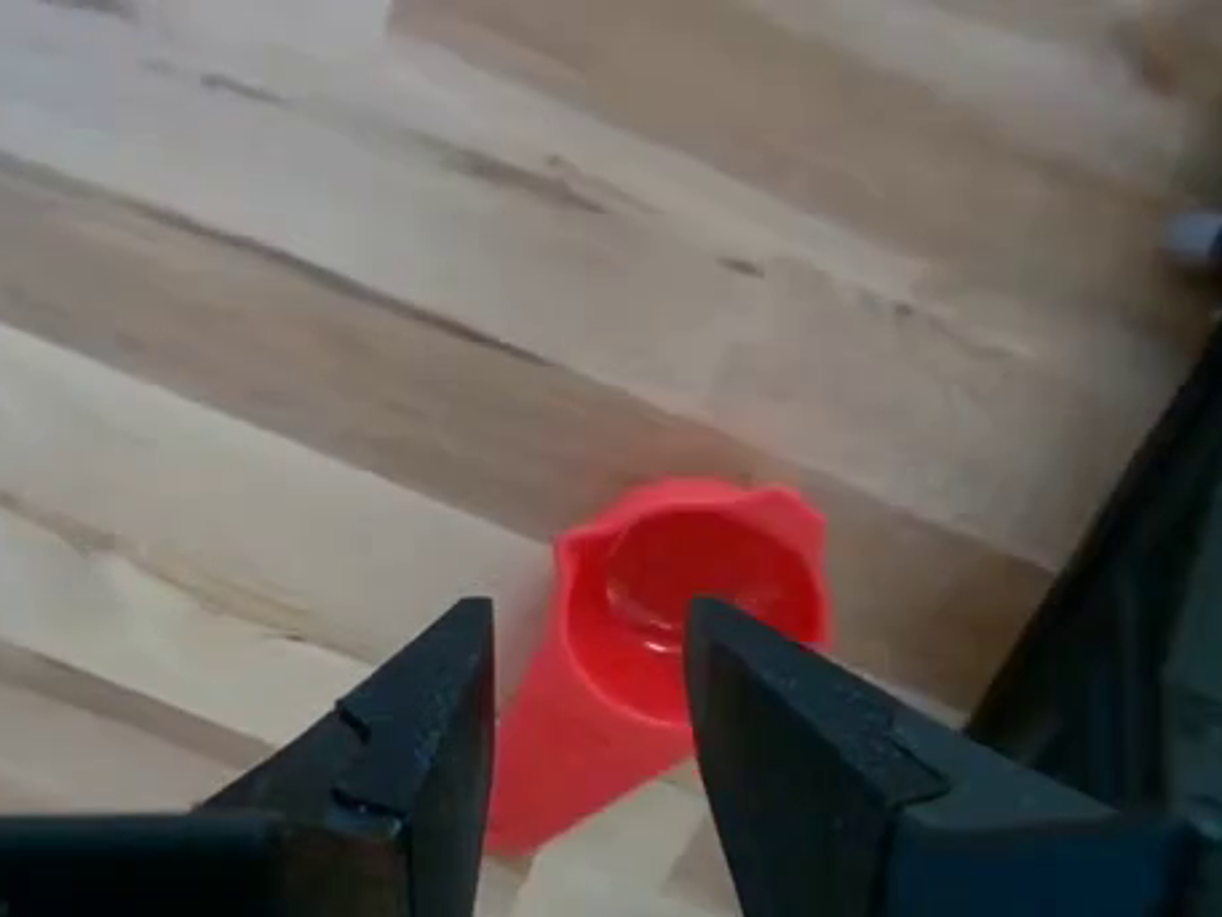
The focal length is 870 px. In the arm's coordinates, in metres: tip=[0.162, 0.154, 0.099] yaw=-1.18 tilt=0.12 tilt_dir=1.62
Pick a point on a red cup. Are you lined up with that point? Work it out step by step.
Red cup: pixel (699, 536)
Spot straight below the gripper: (611, 418)
Error right in the picture ≈ 0.020 m
Error up in the picture ≈ -0.019 m
Picture right, in the arm's axes = (cos(yaw), sin(yaw)) = (cos(-1.18), sin(-1.18)) = (0.381, -0.925)
Picture up, in the arm's axes = (-sin(yaw), cos(yaw)) = (0.925, 0.381)
Move = error right × picture right + error up × picture up = 0.020 × (0.381, -0.925) + (-0.019) × (0.925, 0.381) = (-0.010, -0.026) m
New position = tip + move = (0.162, 0.154) + (-0.010, -0.026) = (0.152, 0.128) m
Length of the move = √((-0.010)² + (-0.026)²) = 0.028 m
Lined up (within 0.02 m)? 0.028 ≥ 0.02, so no
